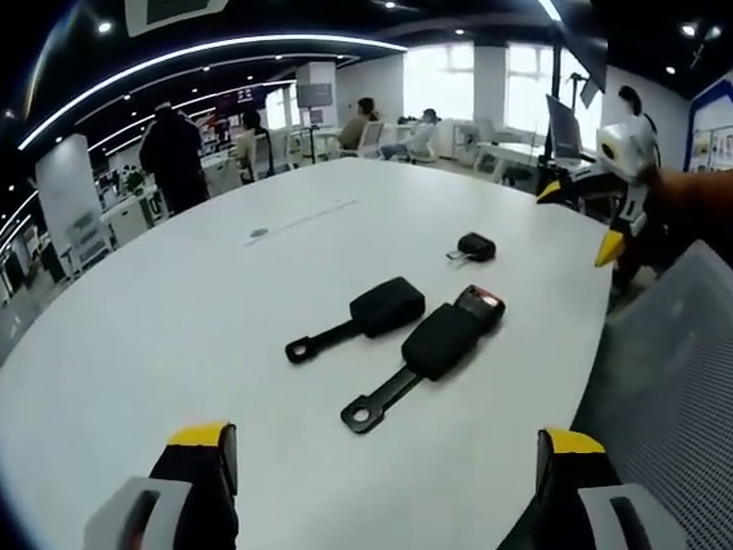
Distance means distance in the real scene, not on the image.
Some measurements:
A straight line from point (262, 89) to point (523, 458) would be 24.5 ft long.
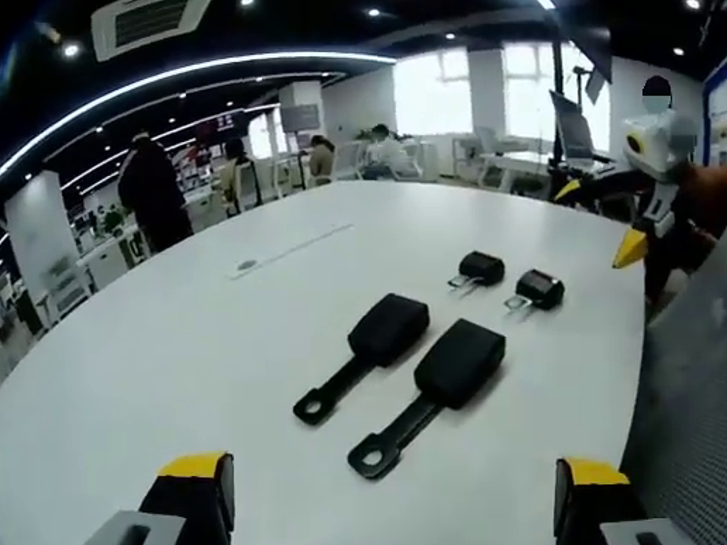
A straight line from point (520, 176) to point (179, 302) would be 8.2 ft long.
